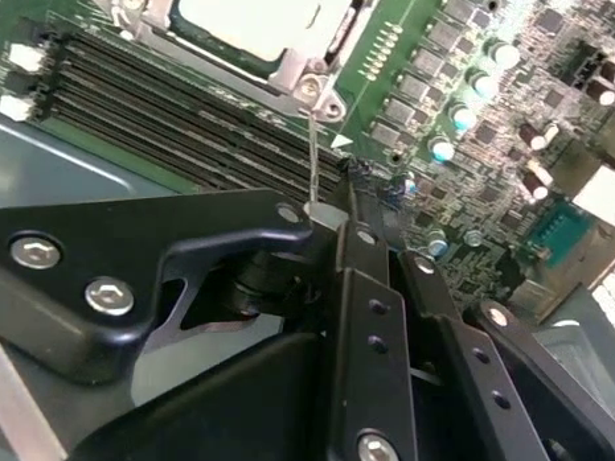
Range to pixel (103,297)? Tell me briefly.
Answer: 7.1 centimeters or so.
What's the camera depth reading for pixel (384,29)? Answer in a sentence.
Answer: It's 19.0 centimeters away.
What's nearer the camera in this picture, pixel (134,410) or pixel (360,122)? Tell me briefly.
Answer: pixel (134,410)
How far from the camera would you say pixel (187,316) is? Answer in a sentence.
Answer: I'd say 10.3 centimeters.
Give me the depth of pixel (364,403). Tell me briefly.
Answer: About 6.9 centimeters from the camera.
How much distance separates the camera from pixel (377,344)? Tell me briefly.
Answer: Approximately 8.3 centimeters.
